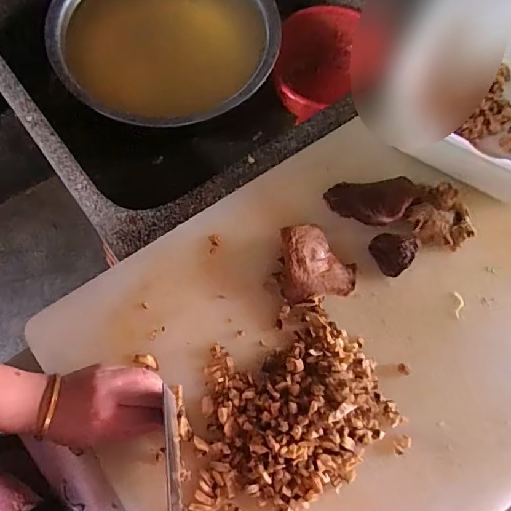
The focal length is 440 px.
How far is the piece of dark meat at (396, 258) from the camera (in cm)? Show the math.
Endpoints: (368, 249), (418, 249)
Real size: about 5.2 cm
Size in the image = 418 - 368 = 50 px
Distance = focal length * real size / size in the image = 440 * 5.2 / 50 = 45.8 cm
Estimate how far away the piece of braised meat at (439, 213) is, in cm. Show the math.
Endpoints: (403, 218), (470, 218)
Real size: about 7.1 cm
Size in the image = 470 - 403 = 67 px
Distance = focal length * real size / size in the image = 440 * 7.1 / 67 = 46.6 cm
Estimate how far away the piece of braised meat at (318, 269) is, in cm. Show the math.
Endpoints: (309, 224), (309, 302)
Real size: about 7.8 cm
Size in the image = 302 - 224 = 78 px
Distance = focal length * real size / size in the image = 440 * 7.8 / 78 = 44.0 cm
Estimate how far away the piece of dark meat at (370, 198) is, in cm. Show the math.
Endpoints: (324, 199), (417, 189)
Real size: about 9.9 cm
Size in the image = sqrt((417 - 324)^2 + (199 - 189)^2) = 94 px
Distance = focal length * real size / size in the image = 440 * 9.9 / 94 = 46.3 cm
